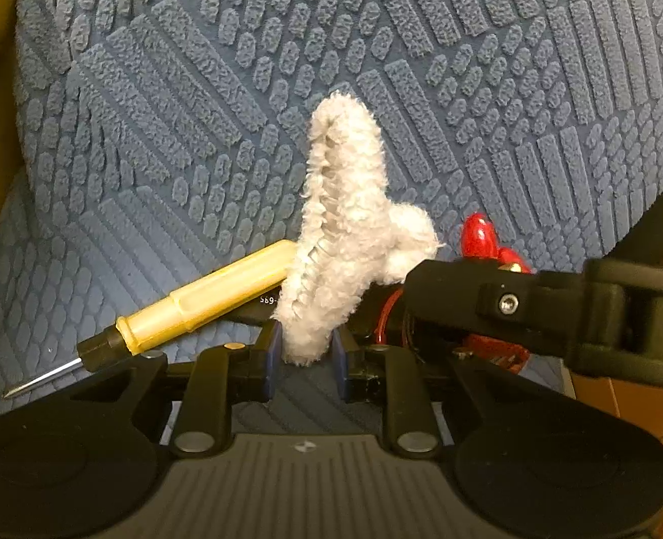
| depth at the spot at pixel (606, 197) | 0.171 meters |
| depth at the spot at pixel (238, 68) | 0.123 meters |
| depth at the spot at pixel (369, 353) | 0.105 meters |
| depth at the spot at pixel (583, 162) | 0.156 meters |
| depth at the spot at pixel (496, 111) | 0.140 meters |
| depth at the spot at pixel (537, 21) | 0.110 meters |
